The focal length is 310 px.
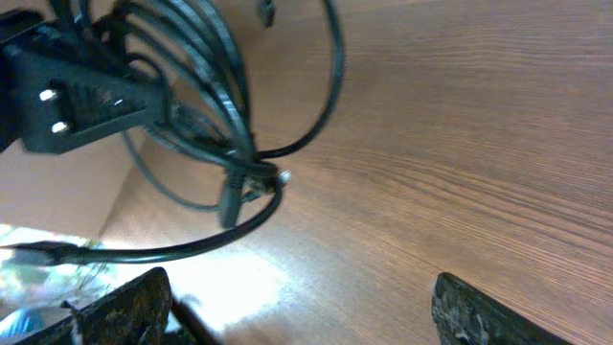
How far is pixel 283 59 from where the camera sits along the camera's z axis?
61.4cm

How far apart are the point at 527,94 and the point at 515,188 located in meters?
0.105

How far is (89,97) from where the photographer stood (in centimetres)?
18.4

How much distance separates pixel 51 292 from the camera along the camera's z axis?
216.7 cm

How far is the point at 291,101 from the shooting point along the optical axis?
1.822 ft

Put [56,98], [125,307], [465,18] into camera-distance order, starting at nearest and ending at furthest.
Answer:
[125,307]
[56,98]
[465,18]

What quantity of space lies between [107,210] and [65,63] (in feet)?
2.731

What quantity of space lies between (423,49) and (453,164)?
0.581 feet

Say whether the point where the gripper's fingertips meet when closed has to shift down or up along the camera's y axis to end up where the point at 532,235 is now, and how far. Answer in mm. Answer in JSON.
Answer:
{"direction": "down", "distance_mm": 23}

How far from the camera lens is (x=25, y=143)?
0.592 ft

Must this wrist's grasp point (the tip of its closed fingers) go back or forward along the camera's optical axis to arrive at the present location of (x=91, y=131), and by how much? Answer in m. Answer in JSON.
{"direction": "forward", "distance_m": 0.097}

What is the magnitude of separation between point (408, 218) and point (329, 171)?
0.444 ft

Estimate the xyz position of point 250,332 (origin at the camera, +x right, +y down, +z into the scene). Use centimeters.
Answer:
(-7.5, 22.6, 43.7)

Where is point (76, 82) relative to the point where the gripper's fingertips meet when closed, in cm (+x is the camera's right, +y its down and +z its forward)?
(-12.8, -8.5, 7.8)

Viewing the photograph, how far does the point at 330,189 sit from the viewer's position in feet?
1.433

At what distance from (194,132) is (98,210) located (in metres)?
0.813

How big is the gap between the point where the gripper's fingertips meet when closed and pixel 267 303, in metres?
0.375

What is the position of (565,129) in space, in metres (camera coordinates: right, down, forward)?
(0.250, -0.040, 0.294)

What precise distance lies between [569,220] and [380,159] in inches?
7.81

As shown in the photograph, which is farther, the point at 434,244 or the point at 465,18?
the point at 465,18

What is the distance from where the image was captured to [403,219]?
1.180ft

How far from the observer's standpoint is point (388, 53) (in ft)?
1.508

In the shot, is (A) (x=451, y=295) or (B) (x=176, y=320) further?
(B) (x=176, y=320)

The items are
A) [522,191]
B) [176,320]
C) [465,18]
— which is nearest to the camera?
[522,191]

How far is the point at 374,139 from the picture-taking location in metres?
0.422

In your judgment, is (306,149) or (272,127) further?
(272,127)

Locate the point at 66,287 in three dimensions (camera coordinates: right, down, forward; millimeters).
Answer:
(-1716, 837, 2227)
